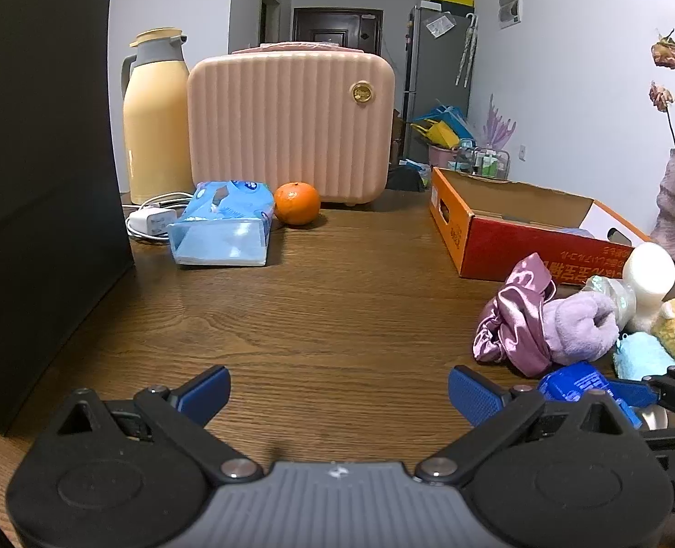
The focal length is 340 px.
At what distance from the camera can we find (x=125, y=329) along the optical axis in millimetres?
251

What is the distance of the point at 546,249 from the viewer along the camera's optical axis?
316mm

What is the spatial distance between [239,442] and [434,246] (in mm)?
324

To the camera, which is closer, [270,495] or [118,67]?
[270,495]

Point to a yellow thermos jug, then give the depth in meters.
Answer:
[157,121], 0.443 meters

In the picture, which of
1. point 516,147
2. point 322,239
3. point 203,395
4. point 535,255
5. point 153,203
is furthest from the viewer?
point 516,147

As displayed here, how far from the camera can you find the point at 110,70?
207.5cm

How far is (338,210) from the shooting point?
49.9 cm

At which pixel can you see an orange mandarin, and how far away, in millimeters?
(297, 203), 420 millimeters

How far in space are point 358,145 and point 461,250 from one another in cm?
21.2

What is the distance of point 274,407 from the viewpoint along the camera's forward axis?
20.1 centimetres

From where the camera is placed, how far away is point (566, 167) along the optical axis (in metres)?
1.234

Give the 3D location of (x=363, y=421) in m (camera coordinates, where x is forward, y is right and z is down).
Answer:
(0.195, 0.016, 0.090)

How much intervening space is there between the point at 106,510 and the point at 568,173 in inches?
65.04

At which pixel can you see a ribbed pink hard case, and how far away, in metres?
(292, 126), 0.438 metres

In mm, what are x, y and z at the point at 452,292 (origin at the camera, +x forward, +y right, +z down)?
(324, 113, 17)

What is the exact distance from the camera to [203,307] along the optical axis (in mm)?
285

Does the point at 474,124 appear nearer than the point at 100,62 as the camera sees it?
No

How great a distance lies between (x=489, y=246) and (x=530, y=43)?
191.8 centimetres

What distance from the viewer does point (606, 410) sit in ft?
0.231
